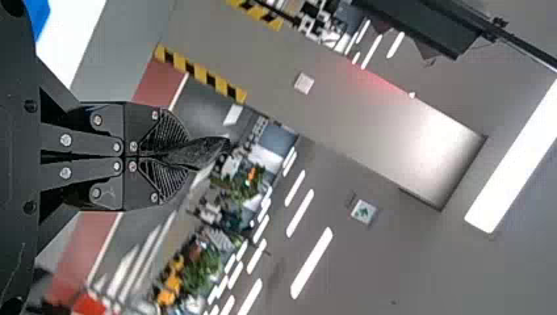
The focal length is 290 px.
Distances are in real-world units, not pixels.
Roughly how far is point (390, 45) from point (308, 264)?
467.7 centimetres

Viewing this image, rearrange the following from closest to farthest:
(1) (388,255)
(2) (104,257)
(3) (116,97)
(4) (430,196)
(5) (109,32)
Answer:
(5) (109,32) → (3) (116,97) → (4) (430,196) → (1) (388,255) → (2) (104,257)

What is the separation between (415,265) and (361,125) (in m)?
1.225

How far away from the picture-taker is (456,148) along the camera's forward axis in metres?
2.258

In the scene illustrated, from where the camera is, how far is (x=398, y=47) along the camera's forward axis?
17.995 ft

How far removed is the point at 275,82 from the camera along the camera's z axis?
2.180 meters

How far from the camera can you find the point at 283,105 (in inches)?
86.74

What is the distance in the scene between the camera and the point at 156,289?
653.5 centimetres

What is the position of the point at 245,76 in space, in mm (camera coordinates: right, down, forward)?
(-260, -606, 2170)

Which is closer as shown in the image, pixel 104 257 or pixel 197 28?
pixel 197 28

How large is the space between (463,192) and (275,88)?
65.87 inches

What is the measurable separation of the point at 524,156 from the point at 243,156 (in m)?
6.367

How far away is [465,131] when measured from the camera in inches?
88.33

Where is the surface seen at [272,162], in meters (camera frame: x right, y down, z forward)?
(-0.177, 0.164, 7.715)

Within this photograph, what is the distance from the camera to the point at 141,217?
3.823 metres

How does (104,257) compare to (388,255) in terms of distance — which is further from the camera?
(104,257)

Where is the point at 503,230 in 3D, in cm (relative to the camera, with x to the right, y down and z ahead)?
(139.1, 46.2, 174.4)

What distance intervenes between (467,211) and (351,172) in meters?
2.546

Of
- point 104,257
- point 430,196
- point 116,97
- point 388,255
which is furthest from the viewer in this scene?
point 104,257

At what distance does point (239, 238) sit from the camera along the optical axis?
22.927 ft

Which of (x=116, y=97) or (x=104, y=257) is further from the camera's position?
(x=104, y=257)

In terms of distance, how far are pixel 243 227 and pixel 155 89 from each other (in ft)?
17.327

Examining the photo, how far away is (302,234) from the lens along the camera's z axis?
5.327 meters
